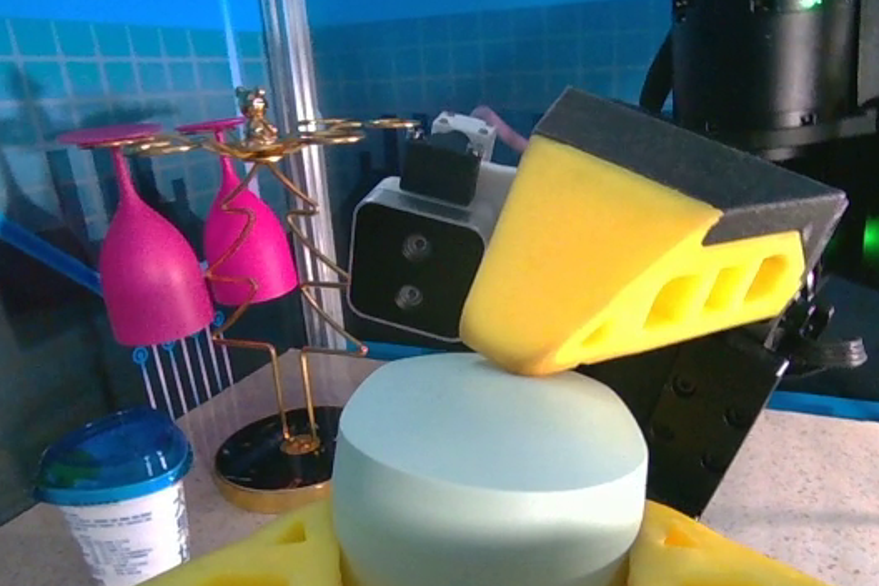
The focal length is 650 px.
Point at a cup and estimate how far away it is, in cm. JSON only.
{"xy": [112, 476], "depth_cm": 41.9}
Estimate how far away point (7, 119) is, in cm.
52.6
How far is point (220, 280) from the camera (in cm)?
60.2
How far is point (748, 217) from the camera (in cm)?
9.7
